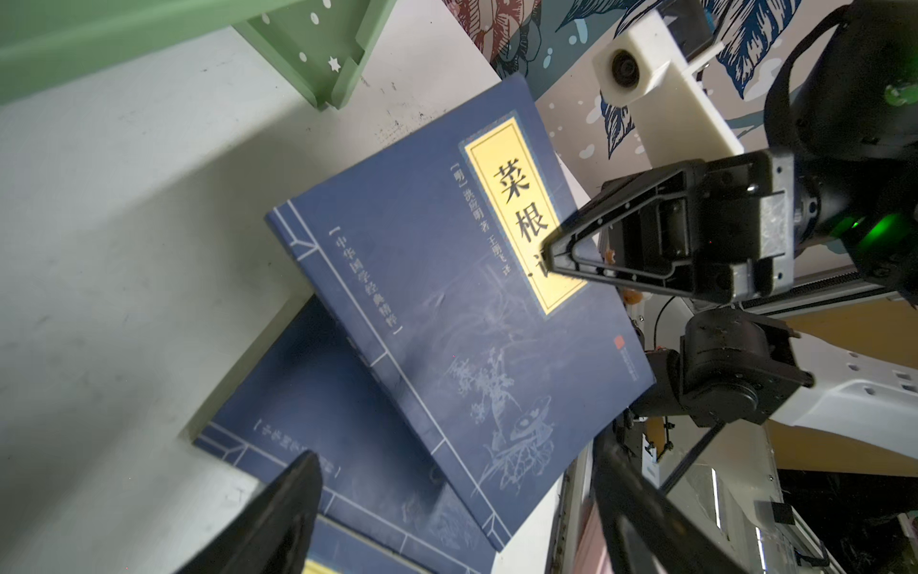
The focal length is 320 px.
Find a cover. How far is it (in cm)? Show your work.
Location: (502, 351)
Endpoints: (393, 145), (569, 462)
Apparent size = sqrt((569 - 393)^2 + (462 - 145)^2) = 363 px
Actual size ≈ 17.8 cm
Depth = focal length * actual size / apparent size = 320 * 17.8 / 363 = 15.7 cm
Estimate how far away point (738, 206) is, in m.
0.151
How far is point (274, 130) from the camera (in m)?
0.219
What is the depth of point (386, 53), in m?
0.314
